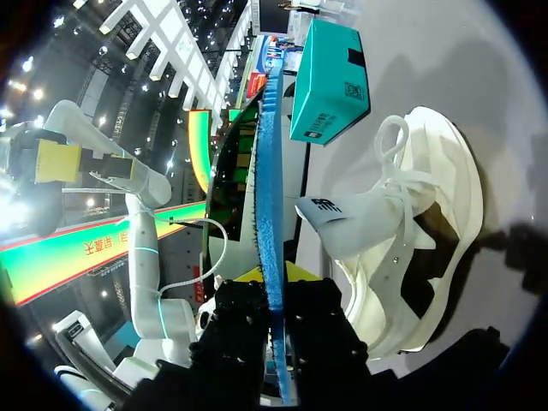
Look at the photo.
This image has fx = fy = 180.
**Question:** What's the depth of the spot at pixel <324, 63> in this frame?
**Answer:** Its depth is about 316 millimeters.

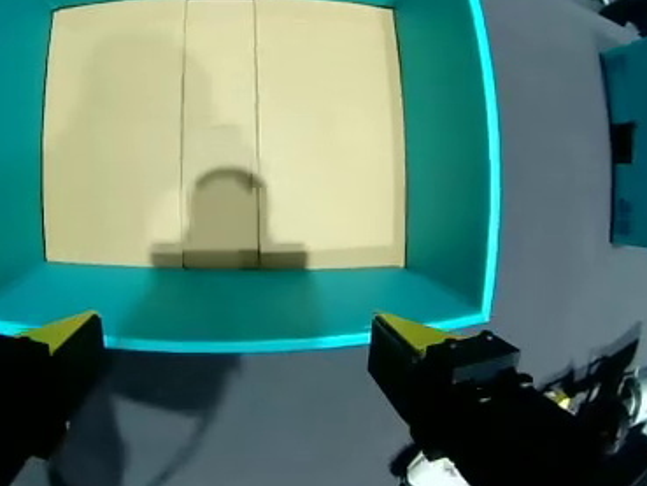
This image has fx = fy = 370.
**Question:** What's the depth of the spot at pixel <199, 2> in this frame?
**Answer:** Its depth is about 281 millimeters.

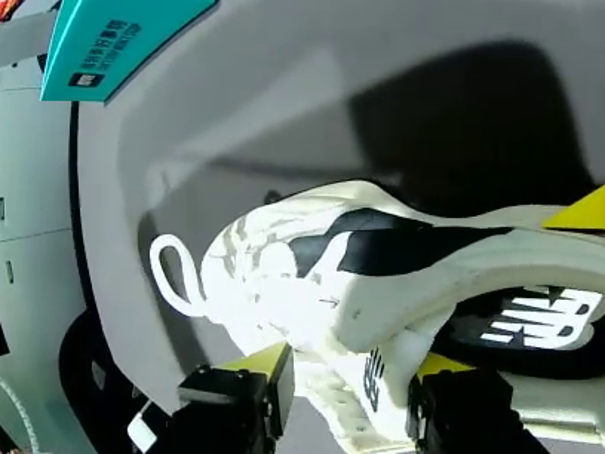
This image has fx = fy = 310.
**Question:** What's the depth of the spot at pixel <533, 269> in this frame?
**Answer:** Its depth is about 77 millimeters.

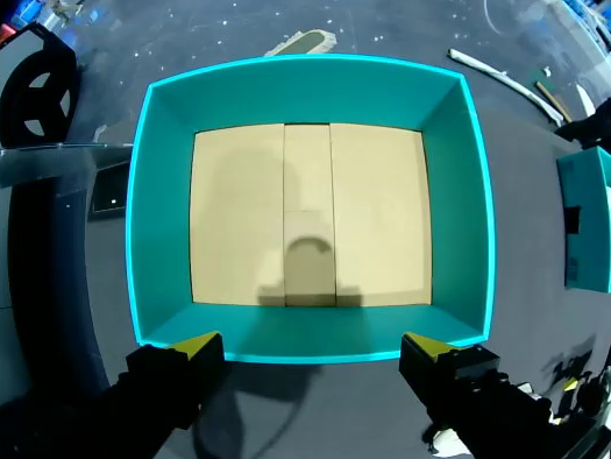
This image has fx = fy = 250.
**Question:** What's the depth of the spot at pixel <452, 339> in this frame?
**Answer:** Its depth is about 193 millimeters.

